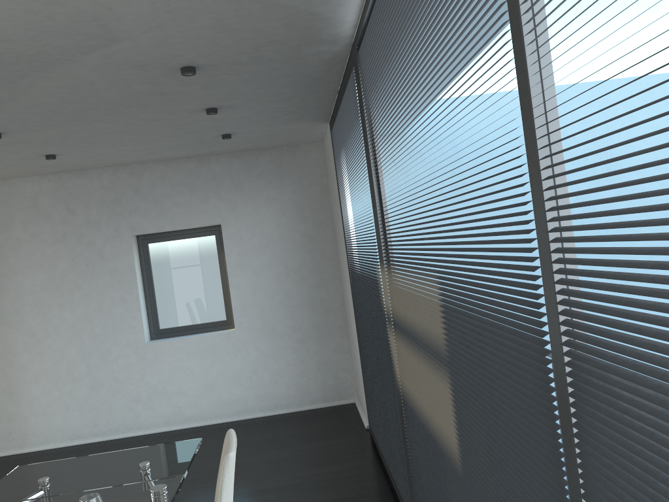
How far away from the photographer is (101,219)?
5792 mm

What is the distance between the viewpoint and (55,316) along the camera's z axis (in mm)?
5765

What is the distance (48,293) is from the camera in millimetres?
5757

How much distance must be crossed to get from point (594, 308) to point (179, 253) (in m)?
5.53

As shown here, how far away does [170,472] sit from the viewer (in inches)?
101

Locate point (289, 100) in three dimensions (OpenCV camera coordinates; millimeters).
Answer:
(-319, -1069, 4129)

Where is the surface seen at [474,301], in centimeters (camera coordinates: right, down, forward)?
(40, 14, 164)

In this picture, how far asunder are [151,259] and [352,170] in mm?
2970

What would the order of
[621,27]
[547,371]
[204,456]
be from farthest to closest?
[204,456] > [547,371] > [621,27]

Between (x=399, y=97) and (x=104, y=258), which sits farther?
(x=104, y=258)

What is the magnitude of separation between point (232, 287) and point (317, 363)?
117 cm

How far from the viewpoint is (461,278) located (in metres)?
1.74

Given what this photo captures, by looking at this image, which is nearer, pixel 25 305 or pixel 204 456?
pixel 204 456

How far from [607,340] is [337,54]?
2.68 meters

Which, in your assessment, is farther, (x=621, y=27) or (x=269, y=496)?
(x=269, y=496)

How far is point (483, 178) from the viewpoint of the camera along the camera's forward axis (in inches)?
56.6

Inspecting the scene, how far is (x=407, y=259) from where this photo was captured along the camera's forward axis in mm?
2531

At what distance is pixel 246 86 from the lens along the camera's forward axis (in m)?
3.64

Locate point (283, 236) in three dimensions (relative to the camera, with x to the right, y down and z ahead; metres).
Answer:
(-0.52, -0.14, 5.92)

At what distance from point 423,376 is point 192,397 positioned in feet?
13.3

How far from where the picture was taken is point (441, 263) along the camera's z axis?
1.95m

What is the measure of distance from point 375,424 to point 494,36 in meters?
3.64

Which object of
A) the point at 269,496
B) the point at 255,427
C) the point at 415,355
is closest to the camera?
the point at 415,355
